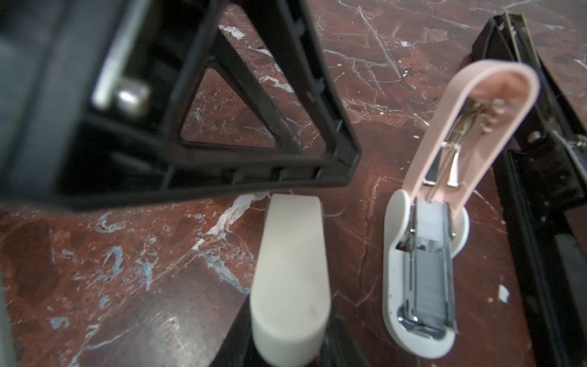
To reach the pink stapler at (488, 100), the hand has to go right.
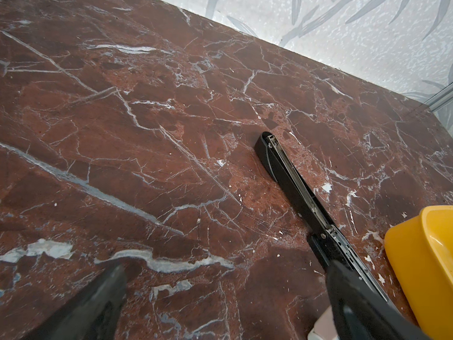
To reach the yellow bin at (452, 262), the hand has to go right.
